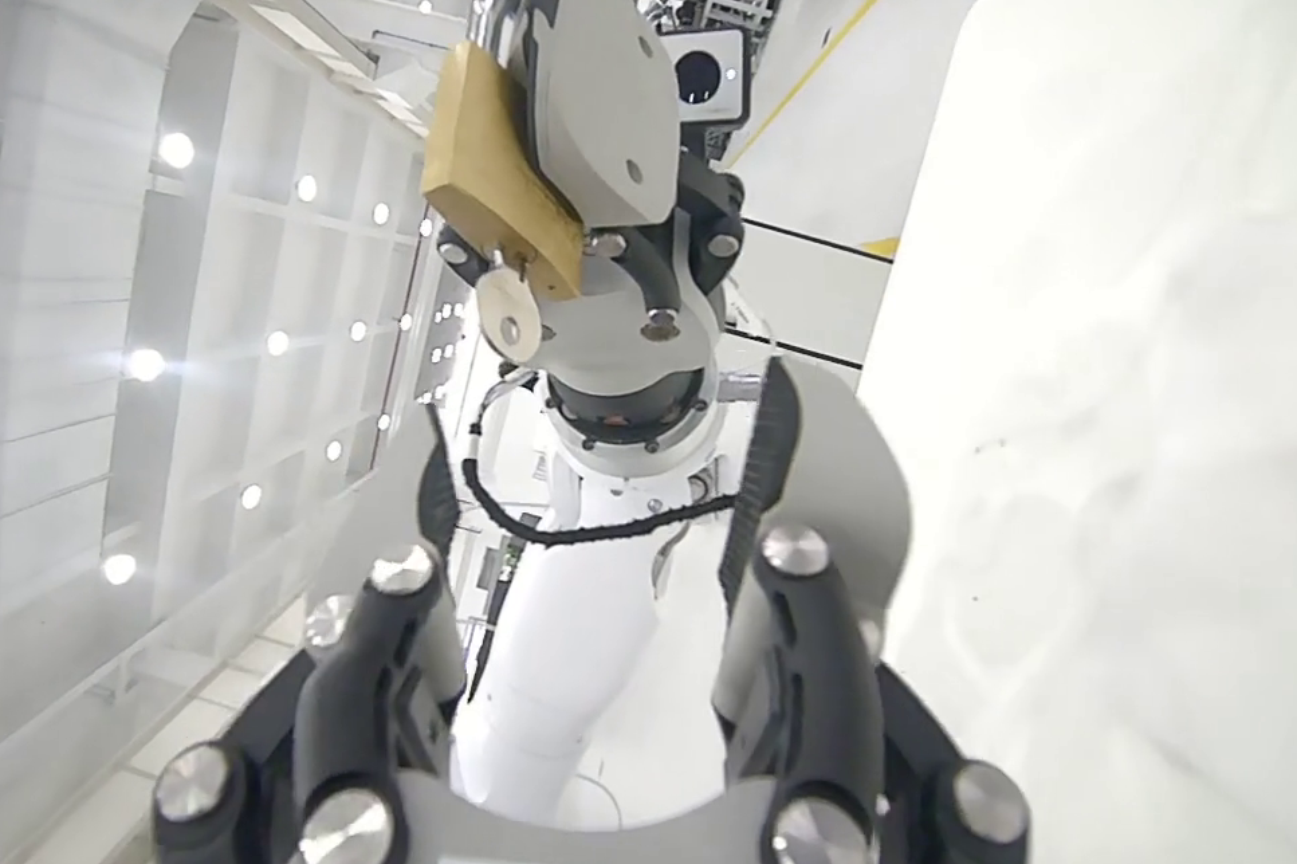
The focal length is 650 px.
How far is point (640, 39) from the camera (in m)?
0.144
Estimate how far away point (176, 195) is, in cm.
367.2
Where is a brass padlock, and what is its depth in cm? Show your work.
Pixel: (492, 164)
Endpoints: (438, 87), (546, 292)
Size in the image = sqrt((546 - 438)**2 + (292 - 87)**2) = 232 px
True size ~ 4.4 cm
Depth = focal length * true size / size in the image = 650 * 4.4 / 232 = 12.3 cm
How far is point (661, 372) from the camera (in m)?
0.210
